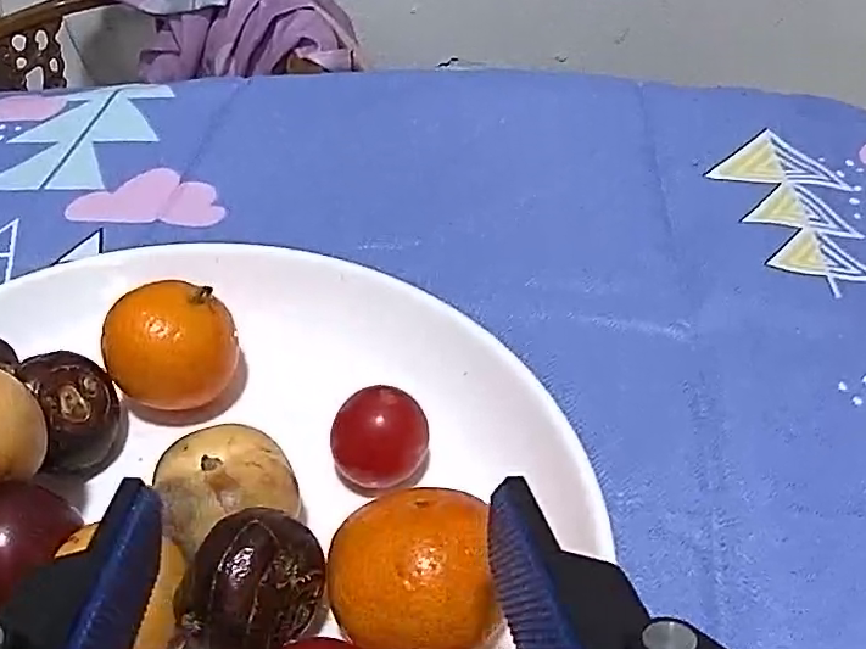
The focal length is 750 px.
Q: Determine the physical width of the orange fruit at x=171, y=350. Measure in inches. Leave out the unit.
A: 1.8
Q: Identify the one closer to the camera: the white plate at x=325, y=328 or the purple cloth at x=232, y=4.
A: white plate
